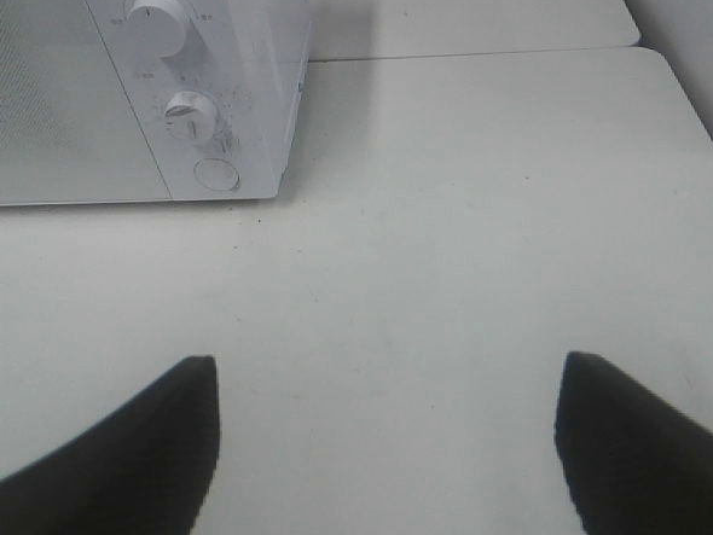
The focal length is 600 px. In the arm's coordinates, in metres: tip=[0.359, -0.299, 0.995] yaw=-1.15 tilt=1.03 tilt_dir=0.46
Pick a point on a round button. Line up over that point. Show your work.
Round button: at (160, 22)
Where the gripper would land: below the picture
Offset right in the picture ≈ -0.145 m
Offset up in the picture ≈ 0.302 m
Picture right, in the arm's axes = (cos(yaw), sin(yaw)) = (cos(-1.15), sin(-1.15)) = (0.408, -0.913)
Picture up, in the arm's axes = (-sin(yaw), cos(yaw)) = (0.913, 0.408)
Move = offset right × picture right + offset up × picture up = -0.145 × (0.408, -0.913) + 0.302 × (0.913, 0.408) = (0.217, 0.256) m
New position = tip + move = (0.359, -0.299) + (0.217, 0.256) = (0.576, -0.043) m
Distance to move = √(0.217² + 0.256²) = 0.336 m
Lined up before the move (within 0.02 m)? 0.336 ≥ 0.02, so no
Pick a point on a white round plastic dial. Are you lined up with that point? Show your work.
White round plastic dial: at (191, 112)
Where the gripper would land: below the picture
Offset right in the picture ≈ -0.145 m
Offset up in the picture ≈ 0.297 m
Picture right, in the arm's axes = (cos(yaw), sin(yaw)) = (cos(-1.15), sin(-1.15)) = (0.408, -0.913)
Picture up, in the arm's axes = (-sin(yaw), cos(yaw)) = (0.913, 0.408)
Move = offset right × picture right + offset up × picture up = -0.145 × (0.408, -0.913) + 0.297 × (0.913, 0.408) = (0.212, 0.254) m
New position = tip + move = (0.359, -0.299) + (0.212, 0.254) = (0.571, -0.045) m
Distance to move = √(0.212² + 0.254²) = 0.331 m
Lined up (within 0.02 m)? 0.331 ≥ 0.02, so no
